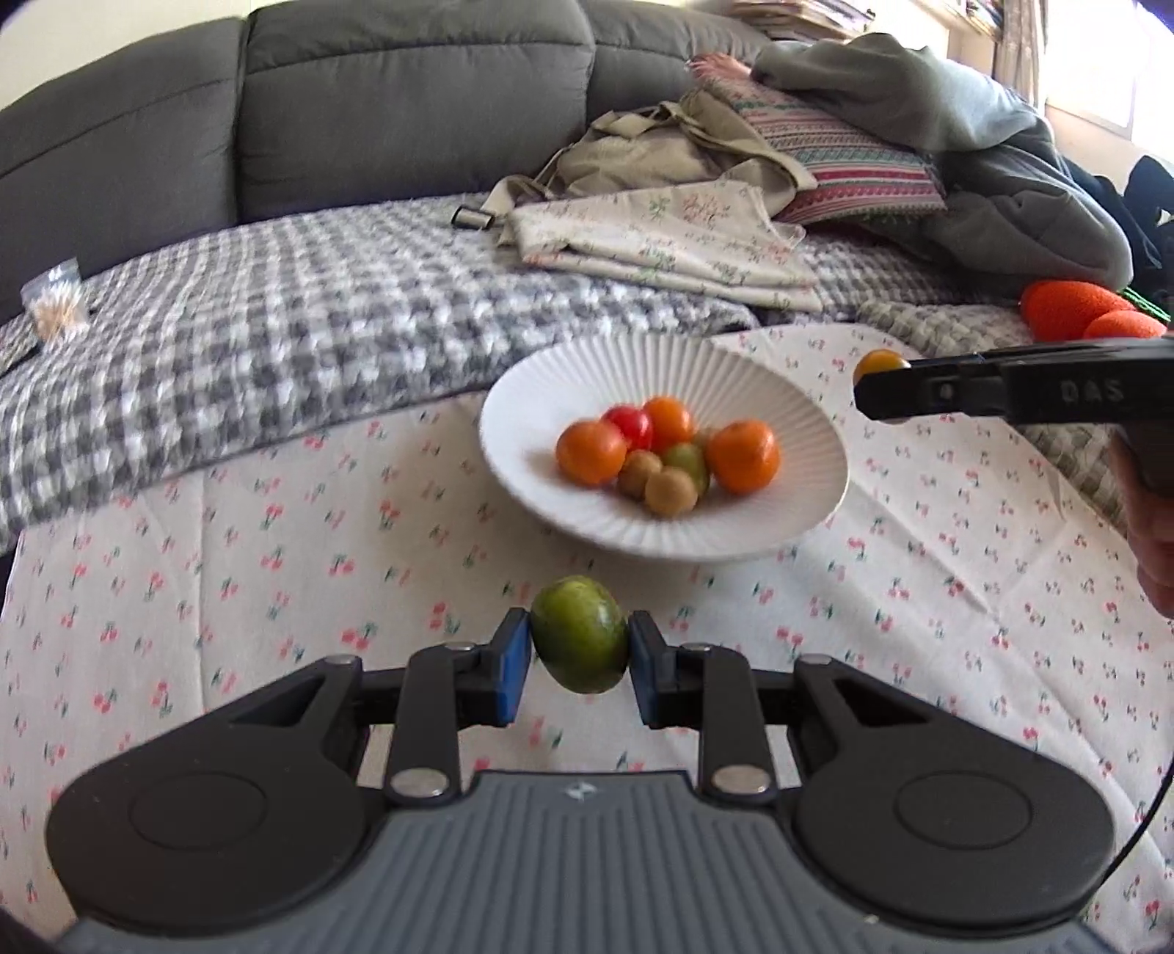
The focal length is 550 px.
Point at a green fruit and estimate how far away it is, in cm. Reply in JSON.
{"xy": [580, 633], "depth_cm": 13.4}
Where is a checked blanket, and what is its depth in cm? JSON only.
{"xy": [258, 329], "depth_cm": 33.9}
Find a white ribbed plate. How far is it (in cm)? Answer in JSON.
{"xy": [793, 410], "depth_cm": 33.5}
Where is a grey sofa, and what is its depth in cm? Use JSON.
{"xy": [367, 108], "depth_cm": 61.5}
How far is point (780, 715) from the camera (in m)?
0.092
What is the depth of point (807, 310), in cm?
48.6
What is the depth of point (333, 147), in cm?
62.0
